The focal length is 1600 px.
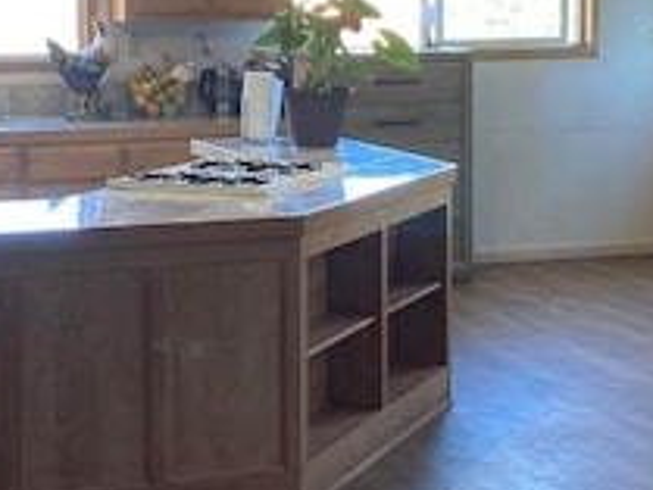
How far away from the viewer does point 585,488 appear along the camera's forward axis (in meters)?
4.84

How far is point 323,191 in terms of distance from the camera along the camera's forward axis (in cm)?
479

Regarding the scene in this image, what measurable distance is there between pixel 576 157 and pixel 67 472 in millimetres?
4936

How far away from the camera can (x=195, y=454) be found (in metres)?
4.36

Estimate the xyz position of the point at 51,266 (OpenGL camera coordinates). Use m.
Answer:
(-0.70, -0.06, -4.08)

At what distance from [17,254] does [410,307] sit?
1978mm

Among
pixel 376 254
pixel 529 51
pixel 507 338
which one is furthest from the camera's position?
pixel 529 51

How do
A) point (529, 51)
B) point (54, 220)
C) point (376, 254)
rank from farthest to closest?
point (529, 51) > point (376, 254) > point (54, 220)

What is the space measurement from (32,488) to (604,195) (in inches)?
202

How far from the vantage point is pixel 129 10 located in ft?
23.5

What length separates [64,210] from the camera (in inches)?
172

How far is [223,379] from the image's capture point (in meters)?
4.35

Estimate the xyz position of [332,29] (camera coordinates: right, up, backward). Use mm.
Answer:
(21, 734, -5441)

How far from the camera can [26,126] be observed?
704 cm

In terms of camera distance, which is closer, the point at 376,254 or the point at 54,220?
the point at 54,220

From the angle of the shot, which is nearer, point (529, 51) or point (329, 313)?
point (329, 313)

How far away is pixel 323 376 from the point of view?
16.9ft

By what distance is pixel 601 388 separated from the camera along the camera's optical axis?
5.97 m

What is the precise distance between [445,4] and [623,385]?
292 centimetres

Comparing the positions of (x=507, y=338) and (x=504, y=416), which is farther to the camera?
(x=507, y=338)

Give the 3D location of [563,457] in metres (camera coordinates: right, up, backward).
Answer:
(0.73, -0.66, -5.13)

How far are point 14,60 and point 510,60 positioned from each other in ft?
8.61

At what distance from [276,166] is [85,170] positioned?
207 centimetres
